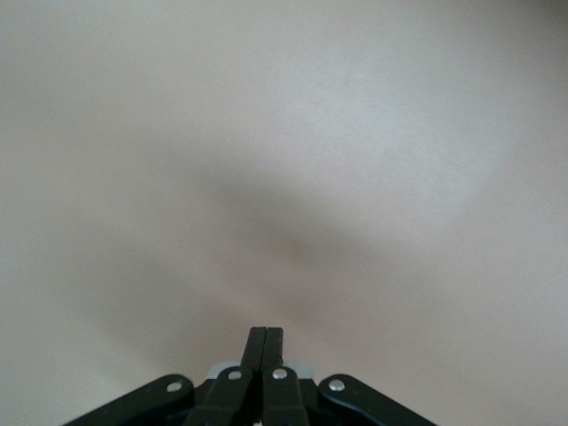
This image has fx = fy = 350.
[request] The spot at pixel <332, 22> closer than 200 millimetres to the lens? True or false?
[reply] false
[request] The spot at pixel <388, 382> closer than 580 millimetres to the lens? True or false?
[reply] true
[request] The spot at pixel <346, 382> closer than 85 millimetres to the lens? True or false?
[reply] false
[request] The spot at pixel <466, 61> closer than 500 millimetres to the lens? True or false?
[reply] true
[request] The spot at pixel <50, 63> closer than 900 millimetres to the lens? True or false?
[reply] true
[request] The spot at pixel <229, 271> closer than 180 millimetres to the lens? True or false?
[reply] false
